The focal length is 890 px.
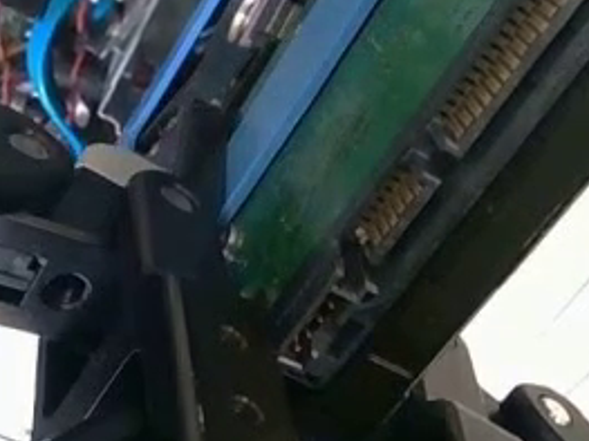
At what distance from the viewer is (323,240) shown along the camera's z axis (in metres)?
0.115

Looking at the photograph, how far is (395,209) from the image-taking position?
4.32 inches

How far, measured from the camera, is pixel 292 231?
122 millimetres

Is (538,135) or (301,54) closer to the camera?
(538,135)

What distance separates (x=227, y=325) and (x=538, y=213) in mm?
38

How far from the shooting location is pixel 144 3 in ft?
0.801

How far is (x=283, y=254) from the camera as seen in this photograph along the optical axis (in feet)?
0.398

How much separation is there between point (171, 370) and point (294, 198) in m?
0.045

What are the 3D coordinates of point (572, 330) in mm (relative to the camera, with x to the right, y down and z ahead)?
(139, 55, 458)

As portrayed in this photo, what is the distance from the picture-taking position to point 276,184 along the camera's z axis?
0.131 metres

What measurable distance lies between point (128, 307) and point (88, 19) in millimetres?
220

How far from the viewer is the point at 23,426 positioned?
0.861 feet

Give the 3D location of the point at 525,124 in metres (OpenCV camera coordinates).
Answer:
(0.025, -0.011, 0.100)

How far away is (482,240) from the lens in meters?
0.107

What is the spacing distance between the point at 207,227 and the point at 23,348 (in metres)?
0.155

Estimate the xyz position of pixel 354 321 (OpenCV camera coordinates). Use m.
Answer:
(0.007, 0.013, 0.113)

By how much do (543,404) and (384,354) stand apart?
27 mm

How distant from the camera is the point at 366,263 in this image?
11.2cm
